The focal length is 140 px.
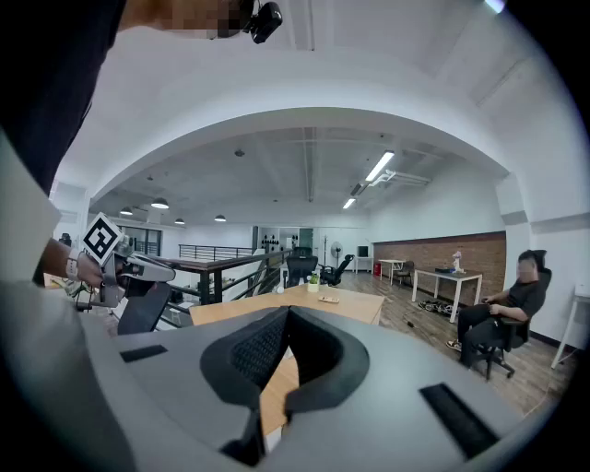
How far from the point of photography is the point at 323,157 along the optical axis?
3.057 m

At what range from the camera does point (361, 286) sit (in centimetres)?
360.9

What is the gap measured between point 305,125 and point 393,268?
424.3 centimetres

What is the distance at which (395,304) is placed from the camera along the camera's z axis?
227.7 centimetres

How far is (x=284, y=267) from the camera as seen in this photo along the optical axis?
2552mm

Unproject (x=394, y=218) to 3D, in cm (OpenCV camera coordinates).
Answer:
(325.6, -62.3, 394.8)

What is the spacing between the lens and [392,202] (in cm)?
401.0

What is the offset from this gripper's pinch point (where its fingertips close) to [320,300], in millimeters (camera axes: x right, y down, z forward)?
(203, 416, 859)

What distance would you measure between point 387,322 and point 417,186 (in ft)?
11.032

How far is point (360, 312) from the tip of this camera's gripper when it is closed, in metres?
0.866

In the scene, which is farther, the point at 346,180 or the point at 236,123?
the point at 346,180

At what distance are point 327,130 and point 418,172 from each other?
8.429 ft

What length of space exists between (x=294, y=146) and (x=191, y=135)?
228.6 cm

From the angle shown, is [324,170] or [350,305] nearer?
[350,305]

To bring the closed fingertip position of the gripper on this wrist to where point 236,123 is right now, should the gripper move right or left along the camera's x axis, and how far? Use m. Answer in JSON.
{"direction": "left", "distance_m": 0.457}

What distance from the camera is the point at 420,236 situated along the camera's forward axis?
281.3cm

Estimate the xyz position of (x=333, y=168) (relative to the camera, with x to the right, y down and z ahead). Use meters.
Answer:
(1.071, -1.870, 3.487)

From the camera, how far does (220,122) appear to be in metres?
0.861

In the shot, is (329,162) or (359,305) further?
(329,162)

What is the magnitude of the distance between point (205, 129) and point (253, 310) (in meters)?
1.479

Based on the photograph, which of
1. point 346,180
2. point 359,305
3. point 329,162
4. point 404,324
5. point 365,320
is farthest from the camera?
point 346,180

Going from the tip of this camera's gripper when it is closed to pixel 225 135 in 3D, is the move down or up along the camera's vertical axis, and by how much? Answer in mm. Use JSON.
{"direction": "up", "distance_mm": 971}

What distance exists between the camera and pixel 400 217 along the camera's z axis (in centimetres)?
361.6

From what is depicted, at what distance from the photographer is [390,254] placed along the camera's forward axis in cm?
421.6

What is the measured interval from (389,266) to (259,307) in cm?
483.4

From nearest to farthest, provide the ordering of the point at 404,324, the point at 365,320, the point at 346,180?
1. the point at 365,320
2. the point at 404,324
3. the point at 346,180

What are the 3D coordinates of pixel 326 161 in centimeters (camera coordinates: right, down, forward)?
(83.8, -191.4, 324.2)
